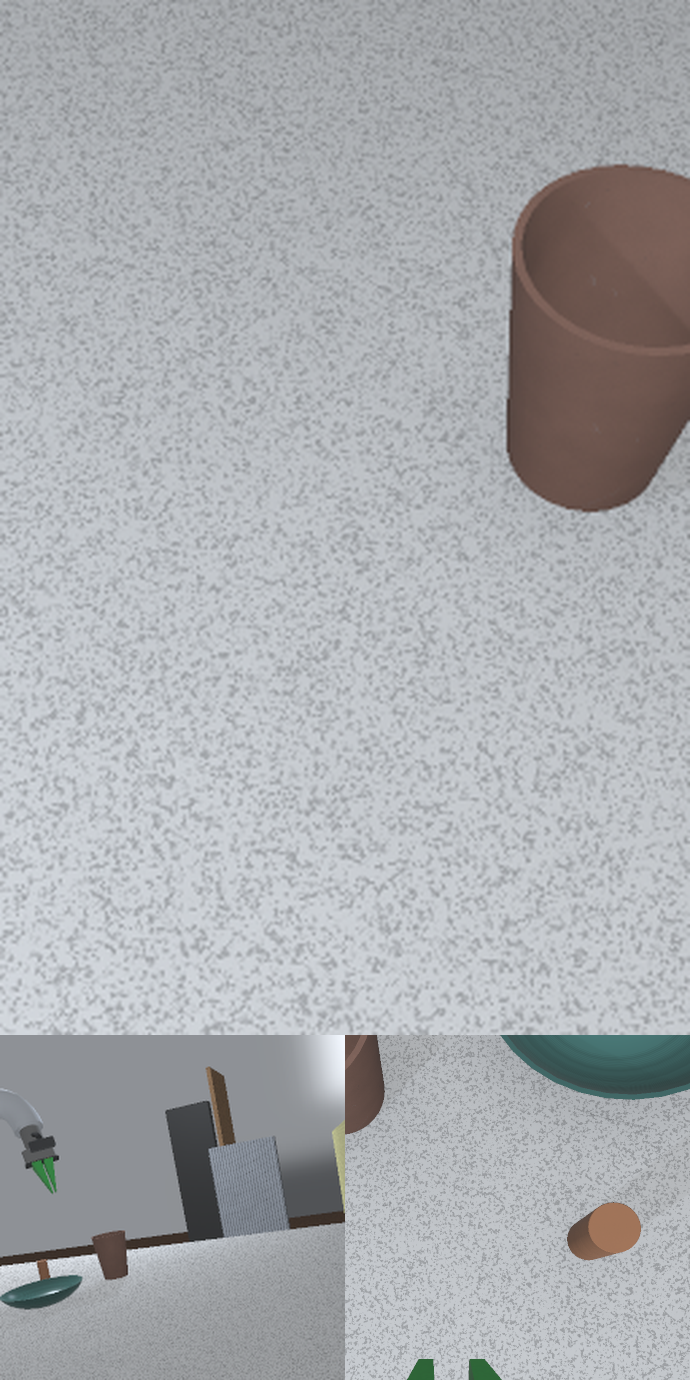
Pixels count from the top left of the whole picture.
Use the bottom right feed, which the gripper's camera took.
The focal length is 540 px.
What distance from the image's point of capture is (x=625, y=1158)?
13.38 inches

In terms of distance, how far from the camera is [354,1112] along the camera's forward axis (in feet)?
0.959

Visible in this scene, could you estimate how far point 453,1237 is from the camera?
12.82 inches

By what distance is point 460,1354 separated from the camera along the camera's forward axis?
0.316m

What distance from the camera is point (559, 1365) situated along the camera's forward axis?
319 mm

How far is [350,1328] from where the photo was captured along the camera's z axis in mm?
313

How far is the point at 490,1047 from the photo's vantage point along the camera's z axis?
1.133ft

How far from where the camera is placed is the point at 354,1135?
0.331 meters

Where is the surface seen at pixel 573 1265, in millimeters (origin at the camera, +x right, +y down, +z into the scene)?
(32, 34, 328)

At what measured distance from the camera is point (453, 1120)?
13.25 inches
